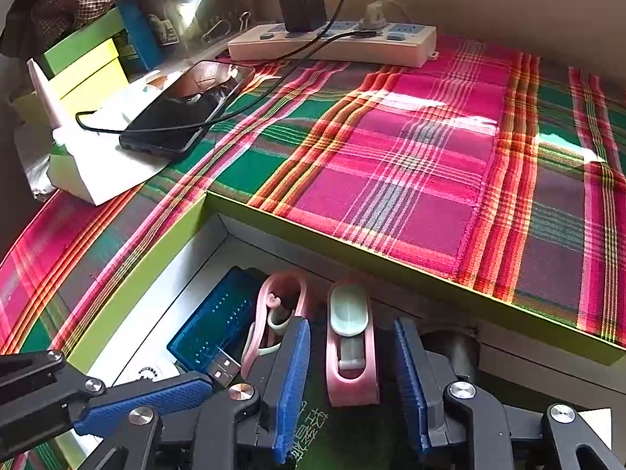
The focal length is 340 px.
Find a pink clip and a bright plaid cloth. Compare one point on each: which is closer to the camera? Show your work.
Pink clip: pixel (350, 368), depth ≈ 11.6 cm
Bright plaid cloth: pixel (487, 167), depth ≈ 20.0 cm
Comparison: 11.6 < 20.0
Closer to the camera: pink clip
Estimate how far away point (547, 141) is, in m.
0.211
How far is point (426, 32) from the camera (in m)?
0.302
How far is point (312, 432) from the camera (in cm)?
11.9
